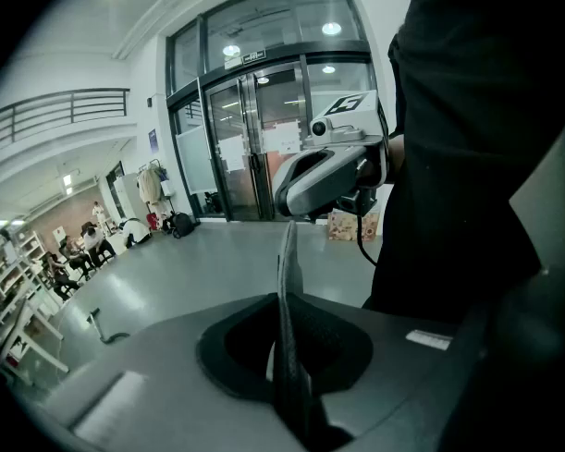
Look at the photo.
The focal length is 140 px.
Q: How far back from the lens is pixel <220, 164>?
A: About 216 centimeters
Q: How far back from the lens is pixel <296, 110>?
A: About 151 centimeters
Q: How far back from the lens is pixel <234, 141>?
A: About 190 centimeters
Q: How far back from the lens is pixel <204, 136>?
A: About 196 centimeters
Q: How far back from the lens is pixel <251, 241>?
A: About 195 centimeters
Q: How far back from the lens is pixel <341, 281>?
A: About 122 centimeters
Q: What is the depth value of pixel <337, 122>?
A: About 14 centimeters
